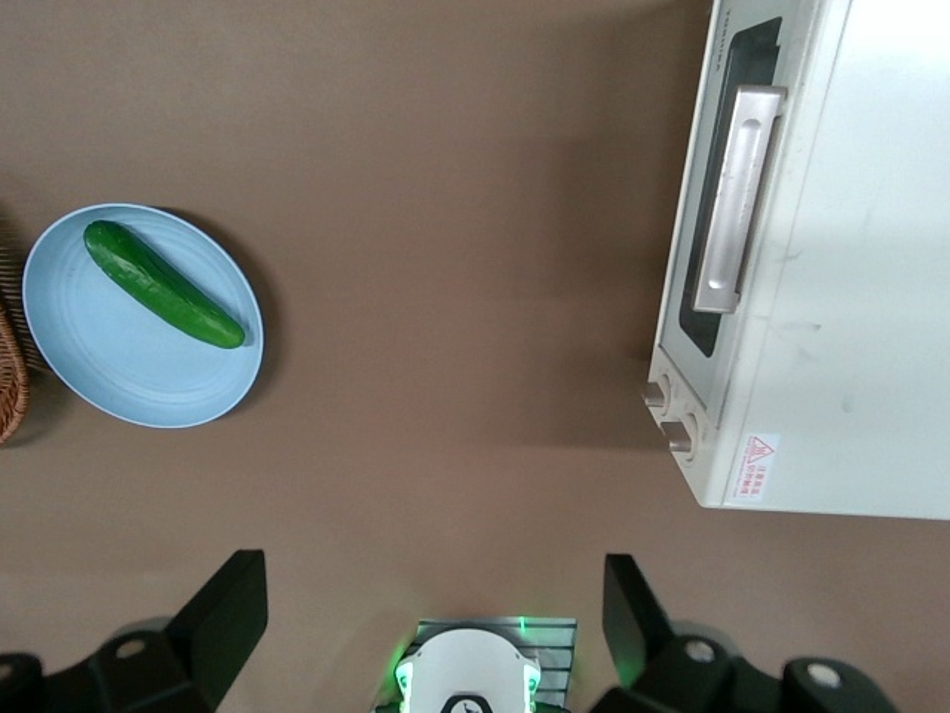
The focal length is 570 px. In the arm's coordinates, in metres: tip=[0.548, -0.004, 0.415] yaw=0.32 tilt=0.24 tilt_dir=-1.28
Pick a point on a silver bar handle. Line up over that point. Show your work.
Silver bar handle: pixel (738, 198)
Where the gripper would land: (474, 253)
Error right in the picture ~ 0.163 m
Error up in the picture ~ 0.067 m
Picture right, in the arm's axes = (cos(yaw), sin(yaw)) = (cos(0.32), sin(0.32)) = (0.949, 0.315)
Picture up, in the arm's axes = (-sin(yaw), cos(yaw)) = (-0.315, 0.949)
Move = error right * picture right + error up * picture up = 0.163 * (0.949, 0.315) + 0.067 * (-0.315, 0.949) = (0.134, 0.115) m
Goal = tip + move = (0.548, -0.004) + (0.134, 0.115) = (0.682, 0.111) m
Length of the move = sqrt(0.134**2 + 0.115**2) = 0.177 m
Already lined up (within 0.02 m)? 0.177 >= 0.02, so no
